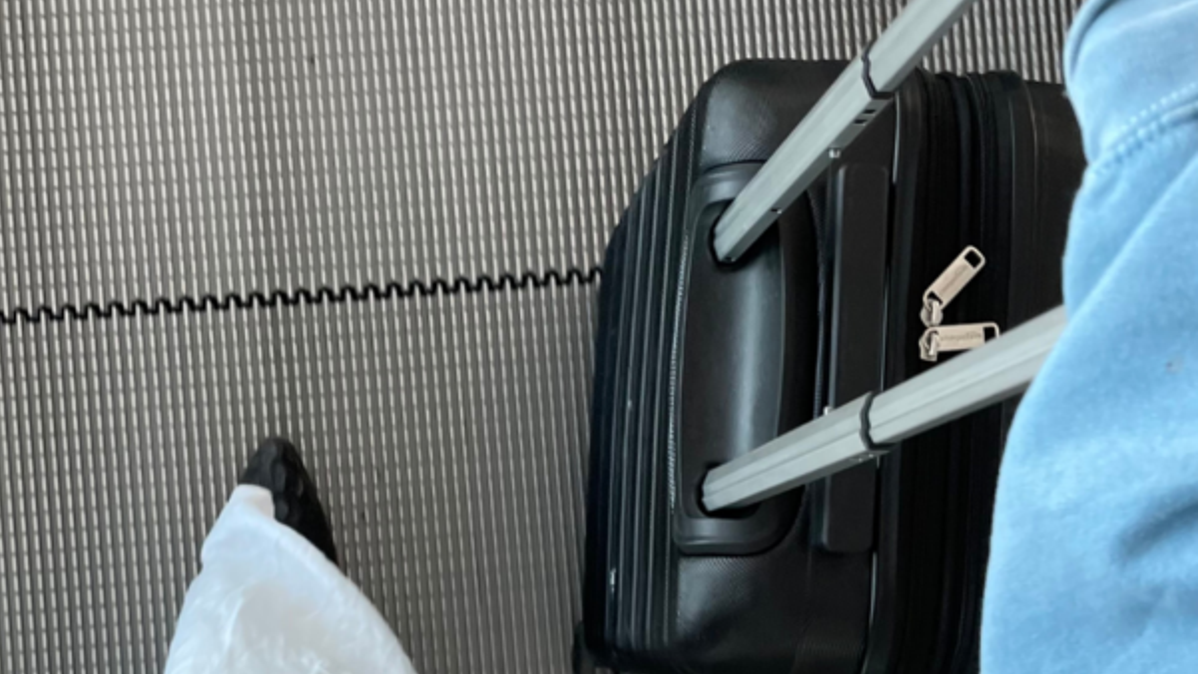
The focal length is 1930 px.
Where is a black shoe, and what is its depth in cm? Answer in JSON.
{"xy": [290, 491], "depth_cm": 126.6}
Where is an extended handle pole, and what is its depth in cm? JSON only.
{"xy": [933, 8], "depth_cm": 81.6}
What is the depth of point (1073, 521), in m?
0.680
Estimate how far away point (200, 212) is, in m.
1.317
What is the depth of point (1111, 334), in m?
0.670
